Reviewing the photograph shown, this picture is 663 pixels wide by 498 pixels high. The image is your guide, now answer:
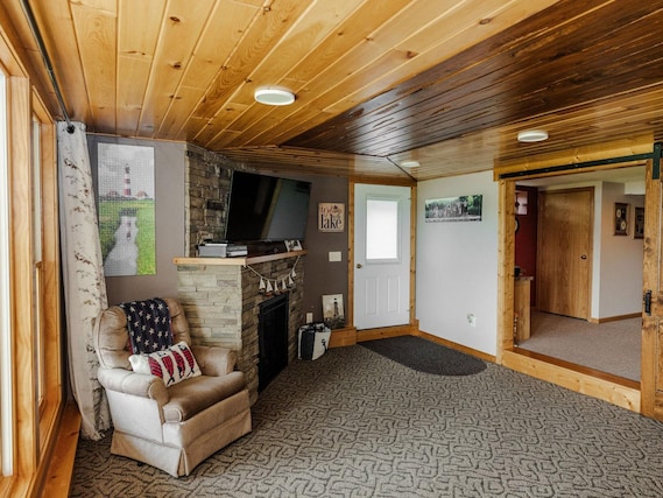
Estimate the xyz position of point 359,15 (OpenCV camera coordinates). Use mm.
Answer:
(93, -772, 1428)

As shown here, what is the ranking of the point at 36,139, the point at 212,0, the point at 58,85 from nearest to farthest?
the point at 212,0 < the point at 58,85 < the point at 36,139

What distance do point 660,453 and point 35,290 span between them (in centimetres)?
398

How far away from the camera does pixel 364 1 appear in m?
1.35

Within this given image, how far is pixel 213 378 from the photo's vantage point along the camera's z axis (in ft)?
9.74

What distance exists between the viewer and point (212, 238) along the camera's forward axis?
389 centimetres

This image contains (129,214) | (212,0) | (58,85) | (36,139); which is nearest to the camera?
(212,0)

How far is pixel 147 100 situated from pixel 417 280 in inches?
168

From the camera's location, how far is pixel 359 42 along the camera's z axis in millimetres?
1630

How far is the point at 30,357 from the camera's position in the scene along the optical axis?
6.70 feet

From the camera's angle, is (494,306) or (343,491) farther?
(494,306)

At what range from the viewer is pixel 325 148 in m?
3.72

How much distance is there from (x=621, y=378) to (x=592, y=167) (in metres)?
1.84

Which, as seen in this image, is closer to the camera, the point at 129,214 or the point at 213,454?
the point at 213,454

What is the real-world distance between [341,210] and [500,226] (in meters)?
1.88

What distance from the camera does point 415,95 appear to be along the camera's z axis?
88.2 inches

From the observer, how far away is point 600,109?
7.90ft

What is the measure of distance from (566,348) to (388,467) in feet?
10.6

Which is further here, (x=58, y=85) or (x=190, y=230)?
(x=190, y=230)

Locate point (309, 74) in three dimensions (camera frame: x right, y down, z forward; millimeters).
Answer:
(-99, -795, 1969)

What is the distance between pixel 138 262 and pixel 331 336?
8.40 ft

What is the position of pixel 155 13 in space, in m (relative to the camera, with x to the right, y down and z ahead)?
(-0.58, -0.78, 1.46)

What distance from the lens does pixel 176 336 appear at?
3271mm
